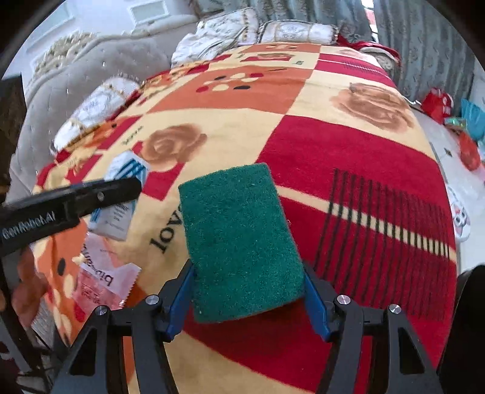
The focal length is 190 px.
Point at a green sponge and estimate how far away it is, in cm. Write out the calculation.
Pixel: (239, 242)
Endpoints: (189, 254), (289, 229)
Size in the image = sqrt((289 - 189)^2 + (254 - 229)^2) = 103 px
True size ≈ 6.4 cm
Depth = focal length * true size / size in the image = 190 * 6.4 / 103 = 11.8 cm
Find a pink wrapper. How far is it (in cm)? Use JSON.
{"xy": [103, 285], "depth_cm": 11.4}
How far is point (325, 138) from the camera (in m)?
0.185
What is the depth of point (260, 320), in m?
0.110
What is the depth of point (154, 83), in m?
0.813
